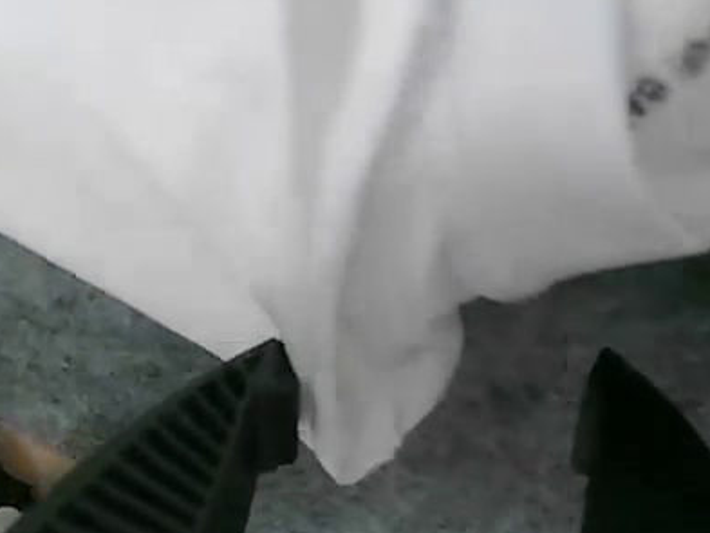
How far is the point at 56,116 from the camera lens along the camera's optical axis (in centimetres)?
11.9

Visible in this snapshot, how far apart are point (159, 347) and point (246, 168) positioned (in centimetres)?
5.1

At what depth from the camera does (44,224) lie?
5.10 inches

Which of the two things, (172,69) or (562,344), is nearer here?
(172,69)

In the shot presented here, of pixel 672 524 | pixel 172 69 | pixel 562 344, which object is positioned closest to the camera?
pixel 672 524

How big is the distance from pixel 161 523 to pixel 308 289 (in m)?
0.04

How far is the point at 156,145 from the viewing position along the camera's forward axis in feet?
0.39

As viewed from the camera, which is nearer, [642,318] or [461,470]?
[642,318]

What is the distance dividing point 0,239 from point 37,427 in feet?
0.16

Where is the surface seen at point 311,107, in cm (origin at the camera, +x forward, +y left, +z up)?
(11.0, 0.6, 2.2)

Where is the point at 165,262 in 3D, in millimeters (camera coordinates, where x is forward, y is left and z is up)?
(129, 30, 1)

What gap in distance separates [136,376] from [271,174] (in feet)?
0.21

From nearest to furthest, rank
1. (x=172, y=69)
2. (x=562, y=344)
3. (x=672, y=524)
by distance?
1. (x=672, y=524)
2. (x=172, y=69)
3. (x=562, y=344)

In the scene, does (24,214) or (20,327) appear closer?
(24,214)

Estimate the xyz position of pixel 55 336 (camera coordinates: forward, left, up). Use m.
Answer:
(0.157, 0.057, -0.013)

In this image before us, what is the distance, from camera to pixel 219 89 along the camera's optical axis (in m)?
0.11

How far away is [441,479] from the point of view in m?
0.16

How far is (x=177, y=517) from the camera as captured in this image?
9.3 cm

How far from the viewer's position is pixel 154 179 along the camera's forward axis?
0.12 m

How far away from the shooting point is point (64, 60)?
0.376ft

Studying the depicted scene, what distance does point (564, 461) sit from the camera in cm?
15.3

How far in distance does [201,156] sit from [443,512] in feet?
0.30
